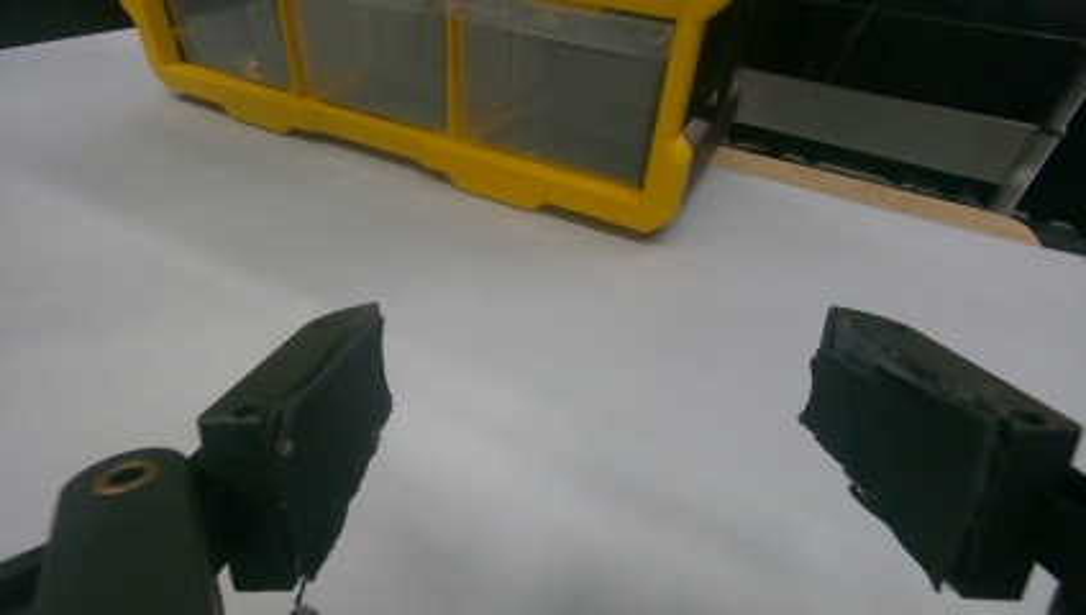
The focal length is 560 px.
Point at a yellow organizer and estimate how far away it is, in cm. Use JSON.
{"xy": [557, 101], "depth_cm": 28.4}
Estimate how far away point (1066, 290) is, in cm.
29.0
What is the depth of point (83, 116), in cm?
37.6
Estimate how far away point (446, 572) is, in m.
0.15
